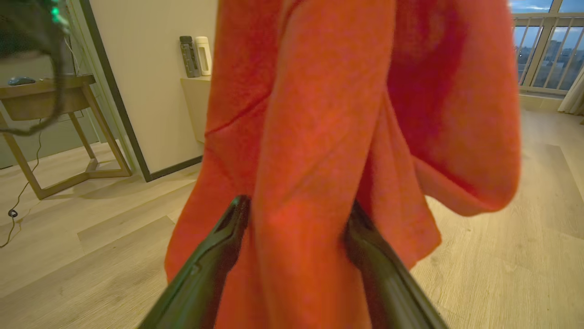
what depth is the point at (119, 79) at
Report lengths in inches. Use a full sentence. The distance from the camera to the point at (119, 79) is 42.1 inches.
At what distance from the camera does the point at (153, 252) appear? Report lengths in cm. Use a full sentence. Along the camera's viewing axis, the point at (153, 252) is 84.5 centimetres out.
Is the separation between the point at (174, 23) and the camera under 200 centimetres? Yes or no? Yes.
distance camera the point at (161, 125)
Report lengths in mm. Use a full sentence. The camera is separated from the point at (161, 125) by 1272 millimetres.
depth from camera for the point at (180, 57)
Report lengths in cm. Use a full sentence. The camera sees the point at (180, 57) at a depth of 123.7 centimetres.
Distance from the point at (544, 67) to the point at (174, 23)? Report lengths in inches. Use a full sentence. The vector from the point at (174, 23) to the point at (544, 67) has a length of 161.9 inches.
